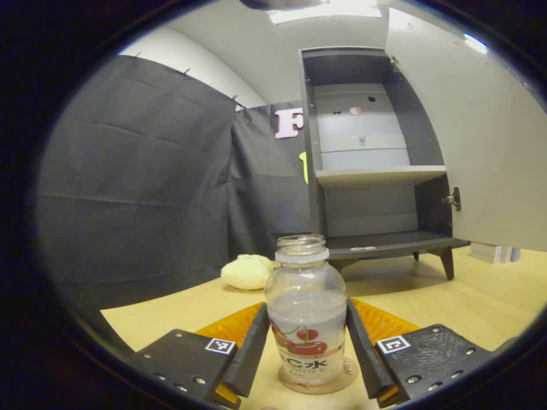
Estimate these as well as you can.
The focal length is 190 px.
Next, the distance between the bottle at (306, 319) and the spot at (282, 96). [m] A rough figure will do. Format: JSON

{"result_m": 3.23}

quick check: the spot at (306, 97) or the bottle at (306, 319) closer to cam? Format: JSON

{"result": "bottle at (306, 319)"}

In terms of depth, which comes first from the camera: the spot at (282, 96) or the spot at (280, 158)? Format: JSON

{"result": "spot at (280, 158)"}

Could you estimate how far the spot at (355, 308) is from the camera (m)? A rough figure will do. Format: JSON

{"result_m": 0.11}

depth of the spot at (224, 242)
[m] A rough figure will do. Format: JSON

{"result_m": 1.19}

